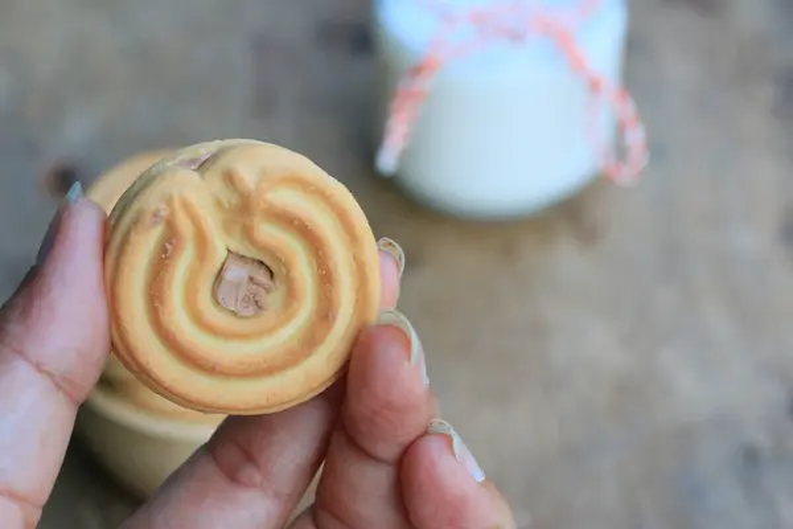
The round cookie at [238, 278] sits 30.0 centimeters from the camera.
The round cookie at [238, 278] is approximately 4.9 centimeters in width.
